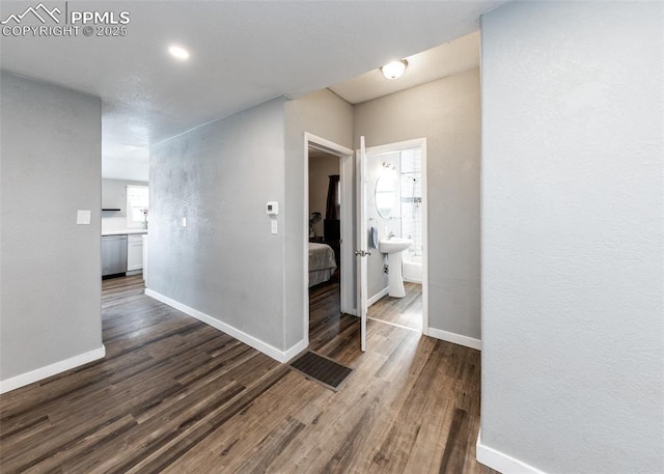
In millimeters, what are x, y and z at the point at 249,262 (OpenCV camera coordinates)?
(-840, 264, 2682)

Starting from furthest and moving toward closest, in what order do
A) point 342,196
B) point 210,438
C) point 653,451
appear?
point 342,196 → point 210,438 → point 653,451

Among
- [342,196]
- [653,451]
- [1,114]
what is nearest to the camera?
[653,451]

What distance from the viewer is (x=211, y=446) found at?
152cm

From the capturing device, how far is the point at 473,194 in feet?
8.18

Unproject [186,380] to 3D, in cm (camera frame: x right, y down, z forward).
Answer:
(-119, 116, 214)

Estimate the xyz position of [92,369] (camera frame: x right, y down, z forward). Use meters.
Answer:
(-2.07, 1.15, 2.28)

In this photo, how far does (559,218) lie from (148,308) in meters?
4.51

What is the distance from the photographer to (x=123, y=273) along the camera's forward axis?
5602 mm

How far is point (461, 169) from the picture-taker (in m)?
2.55

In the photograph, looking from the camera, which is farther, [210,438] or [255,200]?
[255,200]

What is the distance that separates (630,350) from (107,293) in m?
5.96

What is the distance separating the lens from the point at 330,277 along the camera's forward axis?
17.2ft

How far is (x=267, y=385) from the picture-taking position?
2.07 metres

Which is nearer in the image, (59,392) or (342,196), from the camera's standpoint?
(59,392)

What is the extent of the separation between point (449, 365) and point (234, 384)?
181cm

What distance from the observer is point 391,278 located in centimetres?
401

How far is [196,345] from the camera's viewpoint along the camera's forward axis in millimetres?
2686

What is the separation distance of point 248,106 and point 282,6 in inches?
55.3

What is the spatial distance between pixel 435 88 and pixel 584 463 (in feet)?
9.53

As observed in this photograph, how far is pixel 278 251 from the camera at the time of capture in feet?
7.90

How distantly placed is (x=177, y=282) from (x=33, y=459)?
2325 mm

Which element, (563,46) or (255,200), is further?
(255,200)
